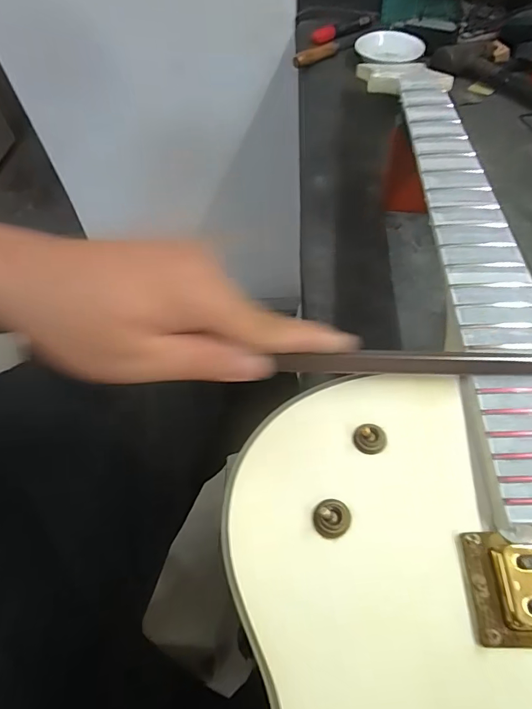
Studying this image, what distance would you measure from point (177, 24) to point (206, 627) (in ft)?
5.717

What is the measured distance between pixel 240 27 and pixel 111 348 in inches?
52.08

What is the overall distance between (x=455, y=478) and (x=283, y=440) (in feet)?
0.287

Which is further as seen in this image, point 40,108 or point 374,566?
point 40,108

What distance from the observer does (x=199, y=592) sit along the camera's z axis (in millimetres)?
884

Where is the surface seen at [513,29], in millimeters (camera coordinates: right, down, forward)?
(411, -535, 690)

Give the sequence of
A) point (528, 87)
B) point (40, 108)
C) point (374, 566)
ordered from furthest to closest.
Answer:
point (40, 108), point (528, 87), point (374, 566)

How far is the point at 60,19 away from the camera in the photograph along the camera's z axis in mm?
1445

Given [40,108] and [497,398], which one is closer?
[497,398]

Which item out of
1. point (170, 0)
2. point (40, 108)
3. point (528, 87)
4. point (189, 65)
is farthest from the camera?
point (40, 108)

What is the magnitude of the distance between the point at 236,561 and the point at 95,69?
6.013 feet

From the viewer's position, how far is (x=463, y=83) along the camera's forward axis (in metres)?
0.651

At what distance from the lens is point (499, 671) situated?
0.513 ft

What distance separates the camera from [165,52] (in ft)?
4.710

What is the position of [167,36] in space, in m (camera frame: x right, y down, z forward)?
(-0.311, -1.019, 1.421)

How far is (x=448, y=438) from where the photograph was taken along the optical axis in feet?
0.677

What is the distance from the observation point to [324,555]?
189 mm

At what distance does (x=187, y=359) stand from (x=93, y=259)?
62mm

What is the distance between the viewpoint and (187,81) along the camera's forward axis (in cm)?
155.6

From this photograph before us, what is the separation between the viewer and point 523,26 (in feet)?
2.230

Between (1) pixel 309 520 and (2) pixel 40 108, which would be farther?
(2) pixel 40 108

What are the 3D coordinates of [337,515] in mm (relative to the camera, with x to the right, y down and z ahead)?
(34, 77, 194)

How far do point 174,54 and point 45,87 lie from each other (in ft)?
1.897
